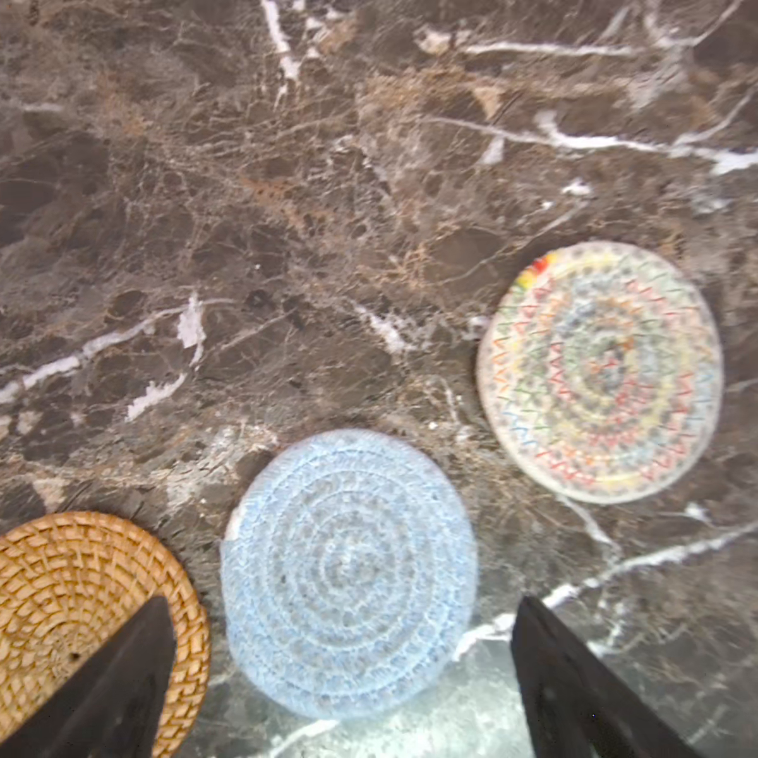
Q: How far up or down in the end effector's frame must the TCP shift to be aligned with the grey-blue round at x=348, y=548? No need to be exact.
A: Down by 5cm.
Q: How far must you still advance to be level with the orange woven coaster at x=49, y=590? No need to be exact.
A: 6cm.
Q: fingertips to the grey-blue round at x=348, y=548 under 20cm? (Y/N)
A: Y.
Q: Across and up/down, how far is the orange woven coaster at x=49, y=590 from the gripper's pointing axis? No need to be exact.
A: Left by 11cm, down by 6cm.
